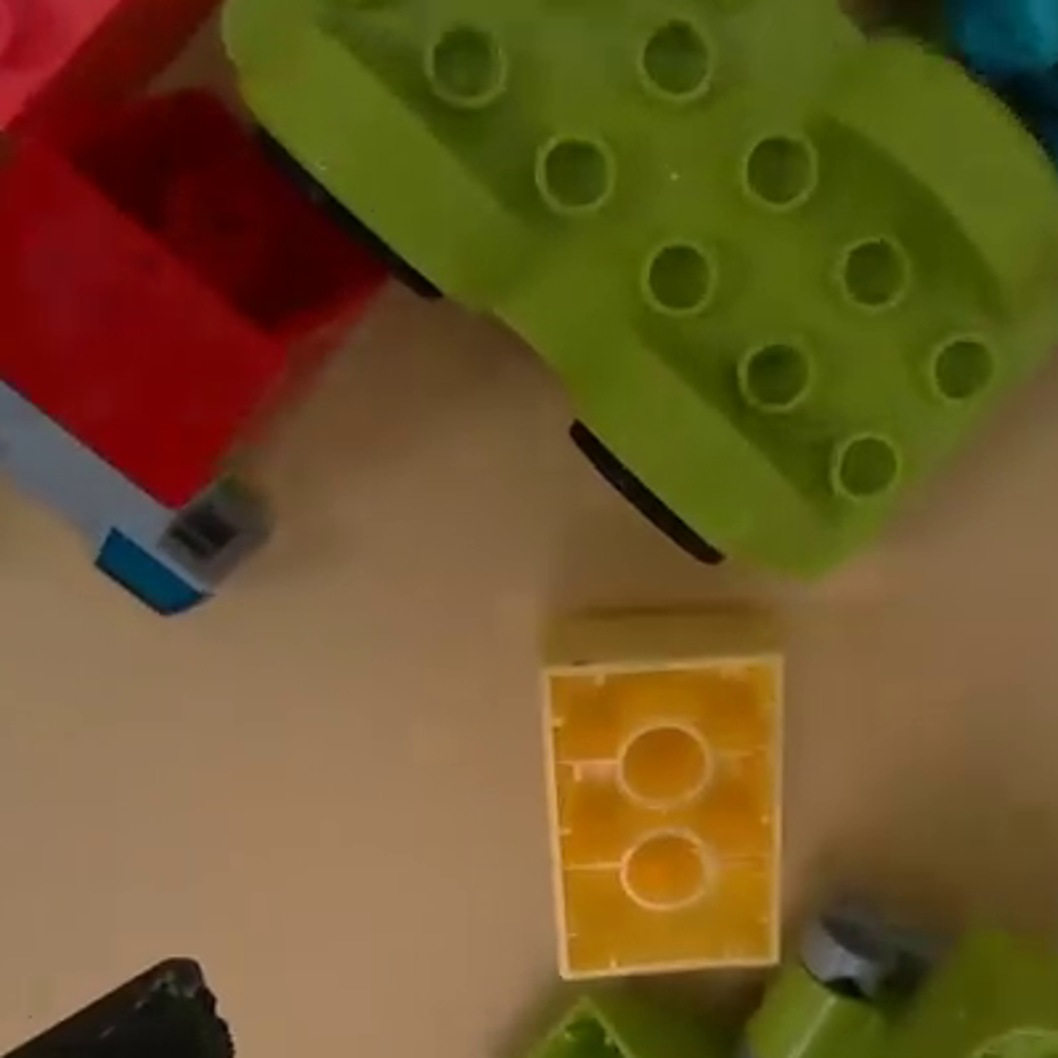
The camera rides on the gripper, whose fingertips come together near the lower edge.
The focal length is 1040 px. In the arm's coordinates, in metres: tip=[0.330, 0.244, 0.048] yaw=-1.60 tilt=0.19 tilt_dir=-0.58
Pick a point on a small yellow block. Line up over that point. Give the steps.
Small yellow block: pixel (669, 823)
Going straight down, the gripper lands at: (615, 784)
Gap right in the picture ~ 0.007 m
Gap up in the picture ~ -0.006 m
Picture right, in the arm's axes = (cos(yaw), sin(yaw)) = (cos(-1.60), sin(-1.60)) = (-0.029, -1.000)
Picture up, in the arm's axes = (-sin(yaw), cos(yaw)) = (1.000, -0.029)
Move = gap right * picture right + gap up * picture up = 0.007 * (-0.029, -1.000) + (-0.006) * (1.000, -0.029) = (-0.006, -0.007) m
New position = tip + move = (0.330, 0.244) + (-0.006, -0.007) = (0.324, 0.237) m
Length of the move = sqrt((-0.006)**2 + (-0.007)**2) = 0.009 m
Already lined up (within 0.02 m)? 0.009 < 0.02, so yes
